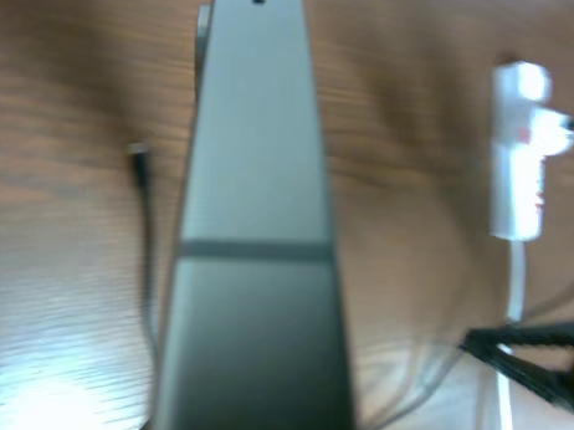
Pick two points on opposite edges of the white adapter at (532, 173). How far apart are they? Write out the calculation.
Real span ≈ 20.5 cm
Edges: (531, 239), (535, 65)
Span in pixels = √((535 − 531)² + (239 − 65)²) = 174 px
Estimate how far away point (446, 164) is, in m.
0.43
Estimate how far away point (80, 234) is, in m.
0.25
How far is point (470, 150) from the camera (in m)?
0.46
